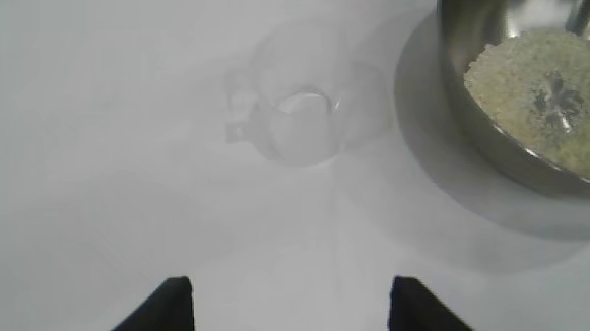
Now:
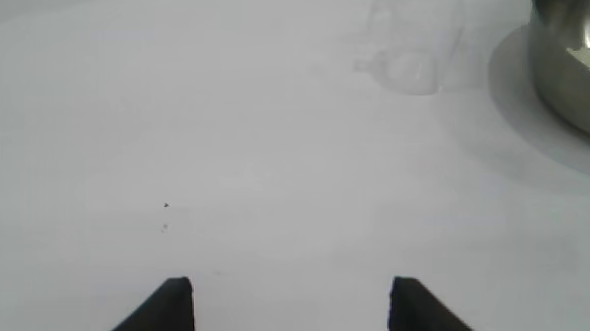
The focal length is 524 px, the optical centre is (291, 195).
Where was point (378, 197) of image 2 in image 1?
out of view
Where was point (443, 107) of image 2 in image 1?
[351, 174]
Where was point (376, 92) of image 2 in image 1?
[263, 172]
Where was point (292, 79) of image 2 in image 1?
[150, 177]
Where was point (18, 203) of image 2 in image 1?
out of view
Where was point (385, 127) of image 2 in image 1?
[285, 226]
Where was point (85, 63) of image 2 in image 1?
out of view
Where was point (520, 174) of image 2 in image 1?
[460, 256]
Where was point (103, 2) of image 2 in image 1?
out of view
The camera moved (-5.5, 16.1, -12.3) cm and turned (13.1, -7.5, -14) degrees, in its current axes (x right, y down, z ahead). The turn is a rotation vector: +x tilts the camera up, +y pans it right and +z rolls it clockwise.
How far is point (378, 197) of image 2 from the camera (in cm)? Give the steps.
Match in image 1: out of view, so can't triangulate
Estimated depth ≈ 41.4 cm
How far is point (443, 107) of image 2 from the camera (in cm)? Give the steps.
Match in image 1: (351, 174)
Lens distortion: small
Corrected for the turn = (351, 174) rotated by (-13.1, 7.5, 14) degrees = (412, 320)
Shift in y = 320 - 107 = 213 px
Pixels from centre = 320 - 195 = 125 px
Depth = (focal length * move down - pixels from centre * move ahead) / shift = (524 * 16.1 - 125 * (-12.3)) / 213 = (8436.4 - (-1537.5)) / 213 = 9973.9 / 213 = 46.8 cm
